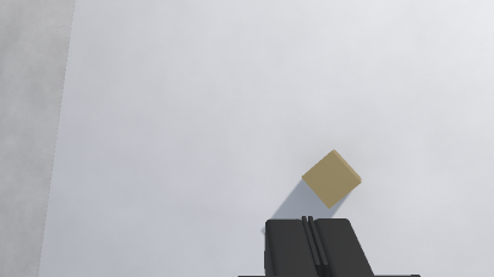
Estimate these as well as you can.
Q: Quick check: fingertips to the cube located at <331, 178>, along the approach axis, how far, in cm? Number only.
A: 9.2
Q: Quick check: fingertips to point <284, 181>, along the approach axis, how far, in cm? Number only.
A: 12.1
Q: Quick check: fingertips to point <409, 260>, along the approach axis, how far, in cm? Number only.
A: 8.0
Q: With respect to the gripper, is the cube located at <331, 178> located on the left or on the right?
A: right
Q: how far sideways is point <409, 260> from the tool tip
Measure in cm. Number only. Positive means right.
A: +8.5
